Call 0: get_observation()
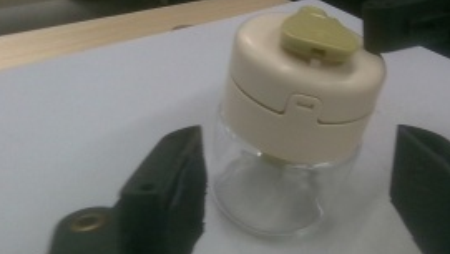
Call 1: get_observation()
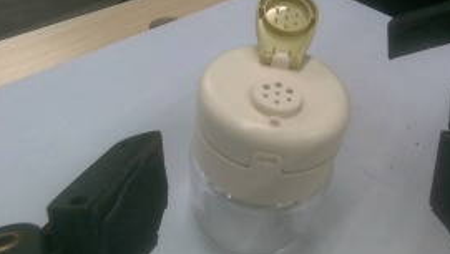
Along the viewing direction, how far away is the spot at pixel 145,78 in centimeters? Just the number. 36.0
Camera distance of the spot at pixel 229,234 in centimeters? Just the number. 22.0
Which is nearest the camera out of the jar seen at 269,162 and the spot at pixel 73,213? spot at pixel 73,213
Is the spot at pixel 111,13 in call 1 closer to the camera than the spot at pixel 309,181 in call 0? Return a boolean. False
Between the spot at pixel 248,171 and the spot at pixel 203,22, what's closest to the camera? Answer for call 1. spot at pixel 248,171
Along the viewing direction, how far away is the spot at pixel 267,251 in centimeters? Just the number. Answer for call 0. 21.4
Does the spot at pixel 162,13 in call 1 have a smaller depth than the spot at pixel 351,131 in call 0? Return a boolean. False
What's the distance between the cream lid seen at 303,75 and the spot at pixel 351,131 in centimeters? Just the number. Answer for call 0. 4.0
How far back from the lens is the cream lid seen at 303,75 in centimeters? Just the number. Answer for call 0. 15.3
